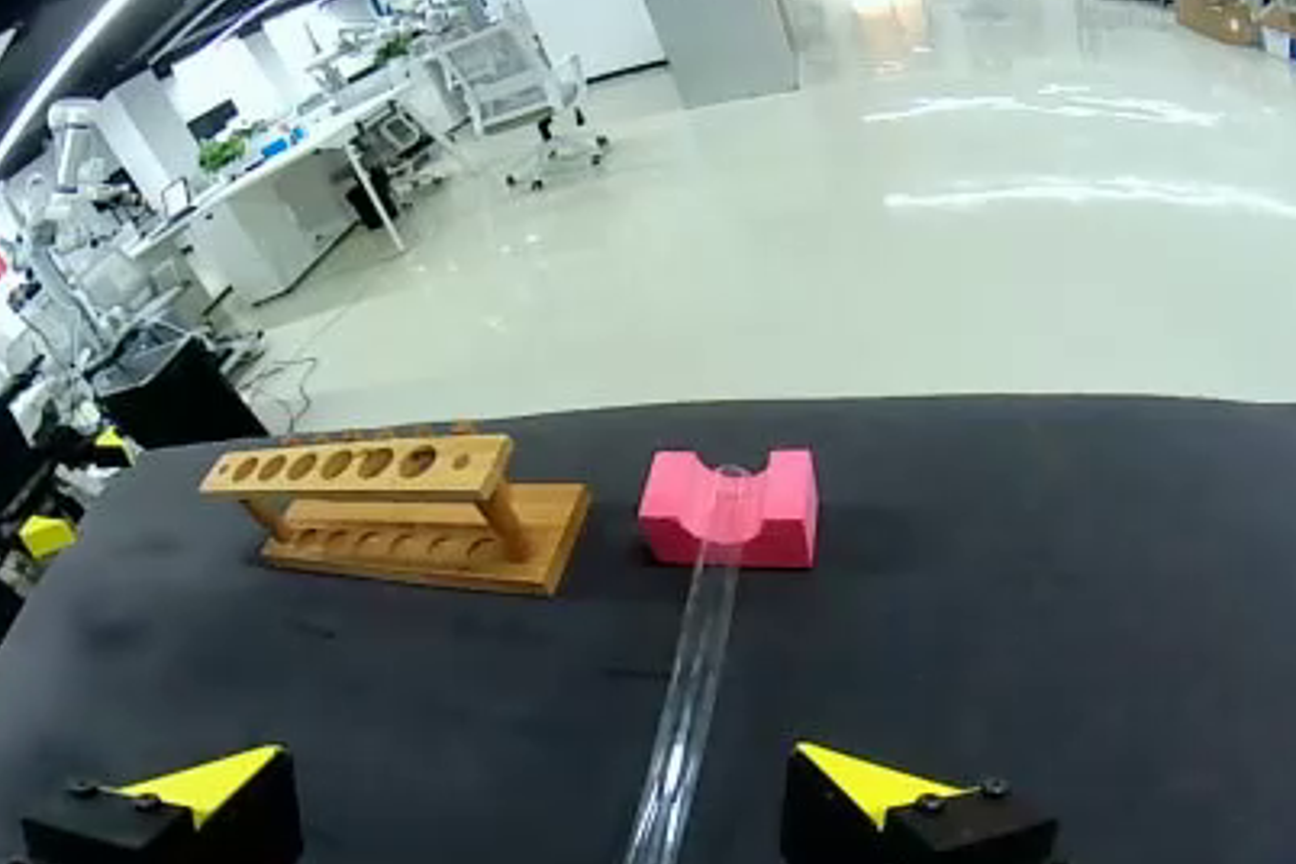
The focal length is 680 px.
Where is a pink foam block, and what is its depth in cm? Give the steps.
Position in the image: (775, 523)
Opposite edges: (639, 507), (817, 507)
Apparent size = 817 - 639 = 178 px
Physical size: about 8.2 cm
Distance = focal length * physical size / apparent size = 680 * 8.2 / 178 = 31.3 cm
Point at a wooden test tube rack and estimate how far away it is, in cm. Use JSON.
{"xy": [417, 523], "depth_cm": 41.5}
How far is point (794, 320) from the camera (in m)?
1.76
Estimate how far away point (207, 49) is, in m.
4.79
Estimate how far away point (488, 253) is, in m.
2.78
